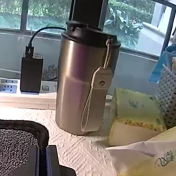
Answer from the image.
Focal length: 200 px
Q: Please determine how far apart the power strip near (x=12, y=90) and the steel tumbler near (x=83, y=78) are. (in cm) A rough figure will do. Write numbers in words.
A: sixteen centimetres
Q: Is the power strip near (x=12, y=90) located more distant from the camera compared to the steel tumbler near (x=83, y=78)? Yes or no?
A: yes
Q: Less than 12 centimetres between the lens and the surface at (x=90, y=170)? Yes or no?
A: no
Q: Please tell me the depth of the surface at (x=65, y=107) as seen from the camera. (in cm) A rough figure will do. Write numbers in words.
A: thirty centimetres
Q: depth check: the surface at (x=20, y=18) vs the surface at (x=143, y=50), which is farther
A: the surface at (x=143, y=50)
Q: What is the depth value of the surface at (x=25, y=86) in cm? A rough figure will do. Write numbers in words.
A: thirty-five centimetres
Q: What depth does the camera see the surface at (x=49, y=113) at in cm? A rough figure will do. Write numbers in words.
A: thirty-six centimetres
